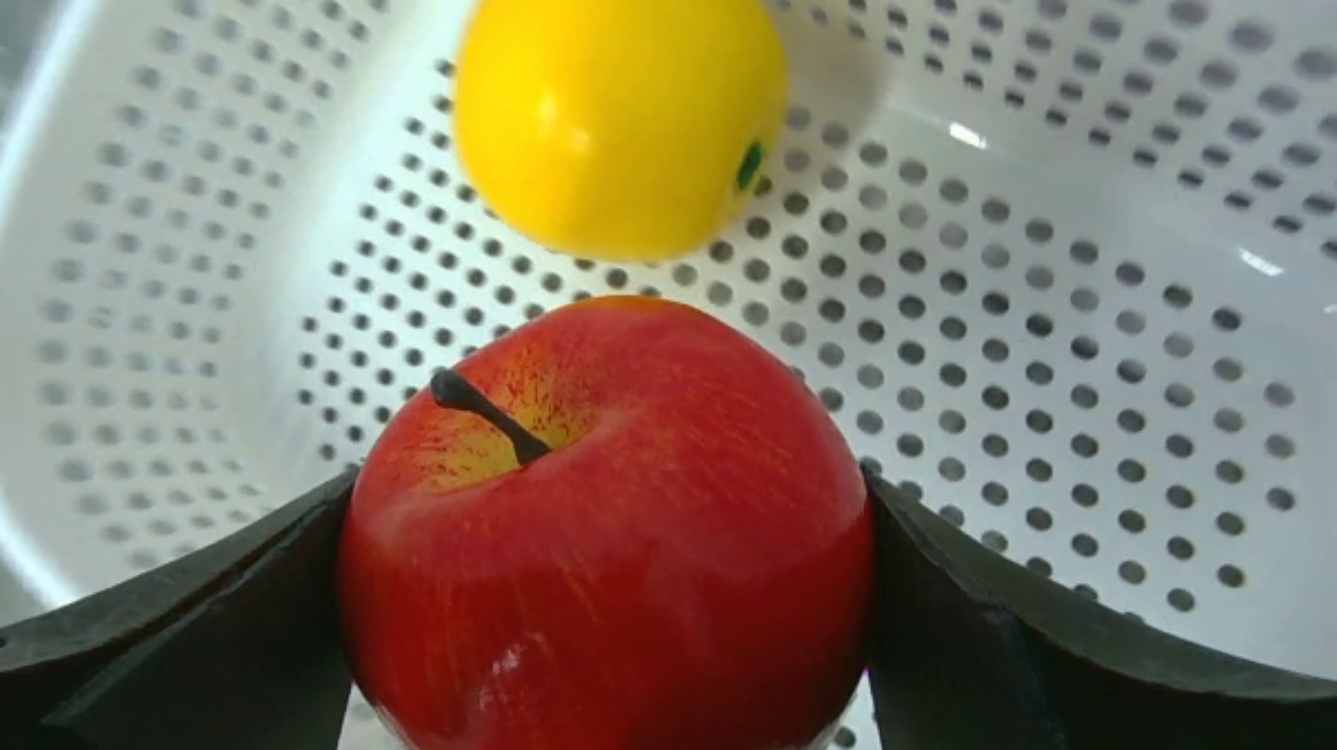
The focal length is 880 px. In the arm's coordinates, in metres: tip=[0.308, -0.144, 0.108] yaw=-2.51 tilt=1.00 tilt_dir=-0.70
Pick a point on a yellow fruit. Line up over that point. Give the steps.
Yellow fruit: pixel (620, 83)
Where the gripper would land: (612, 496)
Offset right in the picture ≈ -0.007 m
Offset up in the picture ≈ 0.083 m
Picture right, in the arm's axes = (cos(yaw), sin(yaw)) = (cos(-2.51), sin(-2.51)) = (-0.807, -0.590)
Picture up, in the arm's axes = (-sin(yaw), cos(yaw)) = (0.590, -0.807)
Move = offset right × picture right + offset up × picture up = -0.007 × (-0.807, -0.590) + 0.083 × (0.590, -0.807) = (0.055, -0.063) m
Target = tip + move = (0.308, -0.144) + (0.055, -0.063) = (0.363, -0.207) m
Distance to move = √(0.055² + (-0.063)²) = 0.084 m
Lined up before moving (within 0.02 m)? 0.084 ≥ 0.02, so no
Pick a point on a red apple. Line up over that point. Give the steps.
Red apple: pixel (609, 571)
Where the gripper would land: (612, 496)
Offset right in the picture ≈ 0.019 m
Offset up in the picture ≈ -0.006 m
Picture right, in the arm's axes = (cos(yaw), sin(yaw)) = (cos(-2.51), sin(-2.51)) = (-0.807, -0.590)
Picture up, in the arm's axes = (-sin(yaw), cos(yaw)) = (0.590, -0.807)
Move = offset right × picture right + offset up × picture up = 0.019 × (-0.807, -0.590) + (-0.006) × (0.590, -0.807) = (-0.019, -0.006) m
Target = tip + move = (0.308, -0.144) + (-0.019, -0.006) = (0.289, -0.150) m
Distance to move = √((-0.019)² + (-0.006)²) = 0.01992 m
Lined up before moving (within 0.02 m)? 0.01992 < 0.02, so yes
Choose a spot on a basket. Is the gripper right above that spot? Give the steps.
Basket: pixel (96, 194)
Where the gripper would land: (612, 496)
Offset right in the picture ≈ -0.166 m
Offset up in the picture ≈ 0.079 m
Picture right, in the arm's axes = (cos(yaw), sin(yaw)) = (cos(-2.51), sin(-2.51)) = (-0.807, -0.590)
Picture up, in the arm's axes = (-sin(yaw), cos(yaw)) = (0.590, -0.807)
Move = offset right × picture right + offset up × picture up = -0.166 × (-0.807, -0.590) + 0.079 × (0.590, -0.807) = (0.181, 0.034) m
Target = tip + move = (0.308, -0.144) + (0.181, 0.034) = (0.489, -0.110) m
Distance to move = √(0.181² + 0.034²) = 0.184 m
Lined up (within 0.02 m)? 0.184 ≥ 0.02, so no
